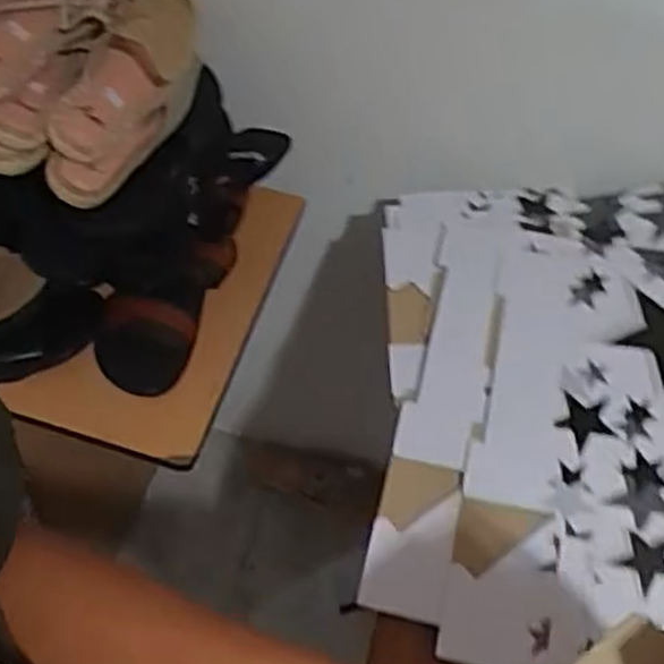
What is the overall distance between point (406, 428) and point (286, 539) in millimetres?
898

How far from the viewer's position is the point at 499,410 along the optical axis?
877mm

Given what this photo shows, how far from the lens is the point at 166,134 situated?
35.77 inches

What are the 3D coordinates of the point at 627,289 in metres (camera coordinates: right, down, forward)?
(0.302, -0.043, 0.929)

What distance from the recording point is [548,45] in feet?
3.504

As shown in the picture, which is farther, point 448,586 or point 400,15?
point 400,15

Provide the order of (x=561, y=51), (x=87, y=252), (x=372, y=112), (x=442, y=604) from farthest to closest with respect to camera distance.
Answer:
(x=372, y=112), (x=561, y=51), (x=87, y=252), (x=442, y=604)

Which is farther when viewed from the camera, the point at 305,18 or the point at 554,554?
the point at 305,18

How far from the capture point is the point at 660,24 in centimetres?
99.6

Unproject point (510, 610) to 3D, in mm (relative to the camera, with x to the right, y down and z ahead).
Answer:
(156, 245, 789)

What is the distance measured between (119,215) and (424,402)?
36.5 cm

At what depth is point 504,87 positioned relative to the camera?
3.791 ft

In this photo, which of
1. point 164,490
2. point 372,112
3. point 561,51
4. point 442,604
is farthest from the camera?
point 164,490

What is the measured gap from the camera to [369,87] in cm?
122.4

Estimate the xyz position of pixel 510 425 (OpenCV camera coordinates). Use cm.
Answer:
(17.2, 9.0, 86.8)

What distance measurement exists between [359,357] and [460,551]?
0.657 m

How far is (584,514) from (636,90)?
0.564 meters

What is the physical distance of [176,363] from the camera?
942 millimetres

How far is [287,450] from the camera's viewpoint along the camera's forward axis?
1745 millimetres

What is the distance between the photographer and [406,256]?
3.216 ft

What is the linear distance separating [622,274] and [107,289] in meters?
0.554

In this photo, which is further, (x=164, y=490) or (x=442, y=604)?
(x=164, y=490)

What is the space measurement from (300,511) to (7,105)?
108.6 cm
